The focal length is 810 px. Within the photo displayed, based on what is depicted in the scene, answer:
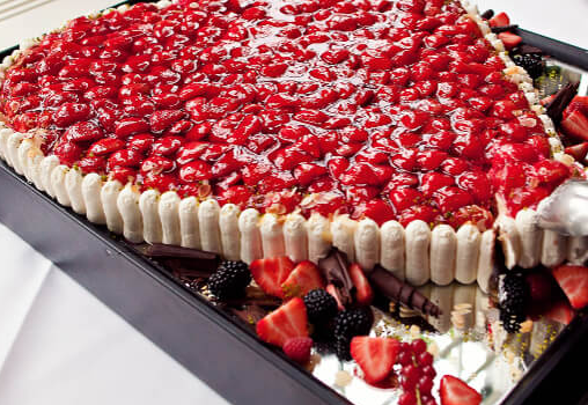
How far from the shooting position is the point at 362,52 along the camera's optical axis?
1269 mm

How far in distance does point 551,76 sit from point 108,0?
0.90 m

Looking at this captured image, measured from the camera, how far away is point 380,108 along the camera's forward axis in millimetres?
1146

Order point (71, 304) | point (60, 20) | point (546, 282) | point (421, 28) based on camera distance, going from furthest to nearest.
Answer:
point (60, 20) > point (421, 28) > point (71, 304) > point (546, 282)

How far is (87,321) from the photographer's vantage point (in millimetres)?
1080

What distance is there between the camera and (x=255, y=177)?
1040 mm

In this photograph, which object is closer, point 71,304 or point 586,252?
point 586,252

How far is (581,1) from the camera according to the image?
66.8 inches

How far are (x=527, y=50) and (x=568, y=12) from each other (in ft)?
1.26

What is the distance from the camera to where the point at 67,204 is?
111cm

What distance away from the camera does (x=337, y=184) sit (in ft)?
3.35

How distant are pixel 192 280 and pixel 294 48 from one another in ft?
1.49

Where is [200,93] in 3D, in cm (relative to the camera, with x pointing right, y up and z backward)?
(-14, 16, -121)

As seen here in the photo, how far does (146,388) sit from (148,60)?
1.77ft

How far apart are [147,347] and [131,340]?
0.03m

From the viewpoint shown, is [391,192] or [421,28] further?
[421,28]

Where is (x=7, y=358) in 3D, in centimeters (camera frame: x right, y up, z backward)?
(-35, -19, -103)

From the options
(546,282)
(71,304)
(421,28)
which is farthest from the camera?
(421,28)

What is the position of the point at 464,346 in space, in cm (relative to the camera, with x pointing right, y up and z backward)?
(19, -16, -90)

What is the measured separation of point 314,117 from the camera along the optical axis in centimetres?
113

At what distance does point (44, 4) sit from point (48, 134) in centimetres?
63

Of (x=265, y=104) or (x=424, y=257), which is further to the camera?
(x=265, y=104)

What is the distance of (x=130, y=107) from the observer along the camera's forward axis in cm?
118
